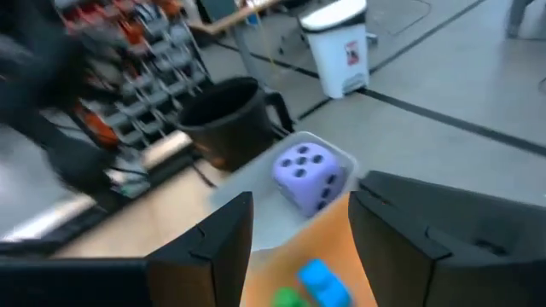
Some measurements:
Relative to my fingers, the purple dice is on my right.
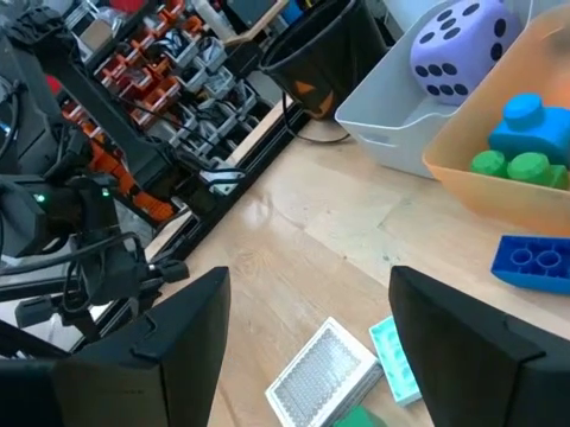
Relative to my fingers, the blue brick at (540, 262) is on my right.
